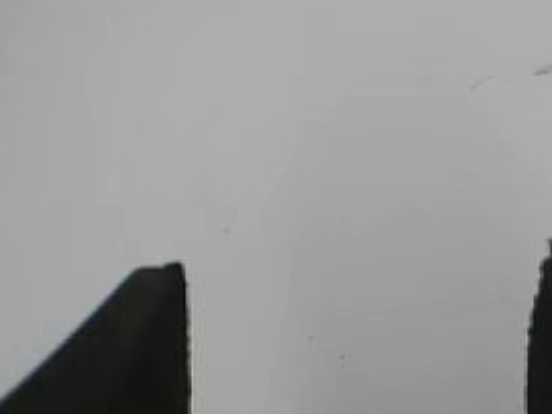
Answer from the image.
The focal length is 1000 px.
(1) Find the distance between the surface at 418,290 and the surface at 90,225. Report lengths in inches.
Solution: They're about 4.4 inches apart.
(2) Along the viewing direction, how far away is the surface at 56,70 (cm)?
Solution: Roughly 36.6 centimetres.
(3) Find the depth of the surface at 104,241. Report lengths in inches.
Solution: I'd say 13.2 inches.
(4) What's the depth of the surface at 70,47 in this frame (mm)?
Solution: Somewhere near 369 millimetres.
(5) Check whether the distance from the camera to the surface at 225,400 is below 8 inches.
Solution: No
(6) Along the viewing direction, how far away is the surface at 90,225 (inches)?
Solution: 13.3 inches, roughly.
